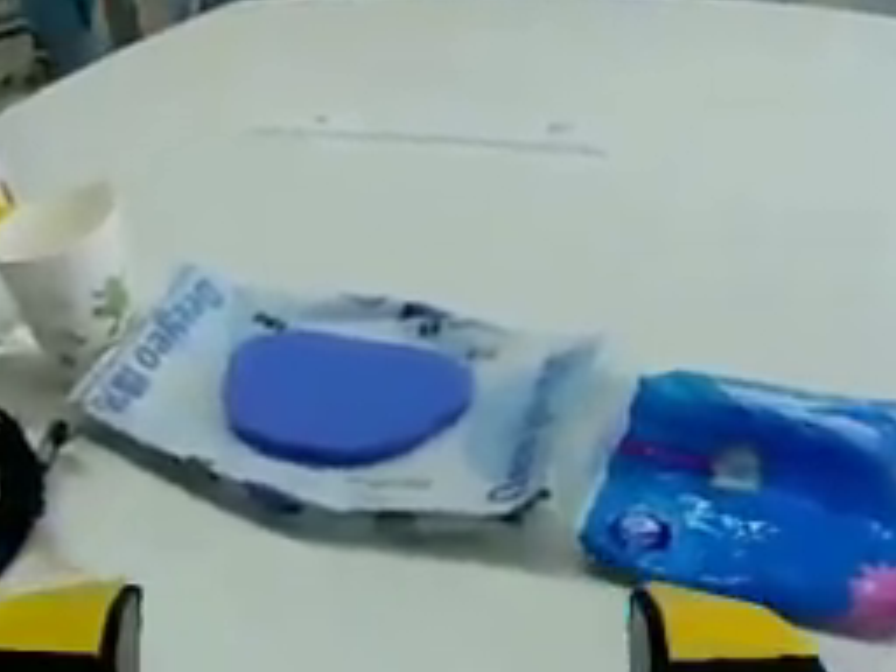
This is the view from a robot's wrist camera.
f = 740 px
Since the paper cup located at (x=75, y=250) won't move, the blue disc located at (x=330, y=400) must go to the left in the image to meet it.
In image terms, the vertical direction the blue disc located at (x=330, y=400) must move to reach the paper cup located at (x=75, y=250) is up.
